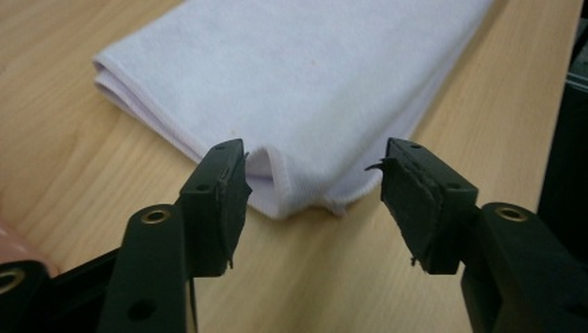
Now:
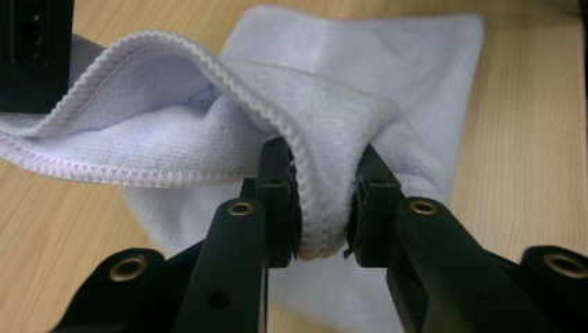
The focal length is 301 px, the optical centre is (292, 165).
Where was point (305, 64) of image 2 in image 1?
out of view
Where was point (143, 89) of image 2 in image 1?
out of view
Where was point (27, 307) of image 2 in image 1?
[78, 38]
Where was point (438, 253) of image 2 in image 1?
on the gripper
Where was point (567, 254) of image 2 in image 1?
on the gripper
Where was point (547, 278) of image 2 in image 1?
on the gripper
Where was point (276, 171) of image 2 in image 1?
on the gripper
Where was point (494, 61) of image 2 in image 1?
out of view
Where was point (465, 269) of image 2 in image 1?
on the gripper
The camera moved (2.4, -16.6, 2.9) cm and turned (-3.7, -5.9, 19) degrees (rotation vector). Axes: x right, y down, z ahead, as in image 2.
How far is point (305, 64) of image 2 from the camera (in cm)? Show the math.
Match in image 1: out of view, so can't triangulate
Estimated depth ≈ 24.2 cm
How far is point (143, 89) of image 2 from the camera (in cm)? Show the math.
Match in image 1: out of view, so can't triangulate
Estimated depth ≈ 11.2 cm
